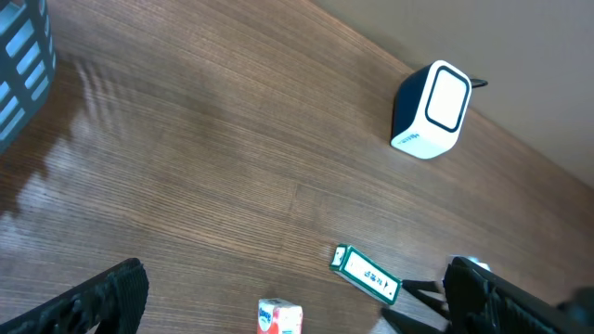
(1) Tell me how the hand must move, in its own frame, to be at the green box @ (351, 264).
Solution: 2.6 inches right, 7.6 inches down, 8.1 inches forward
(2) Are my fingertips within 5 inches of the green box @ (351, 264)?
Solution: no
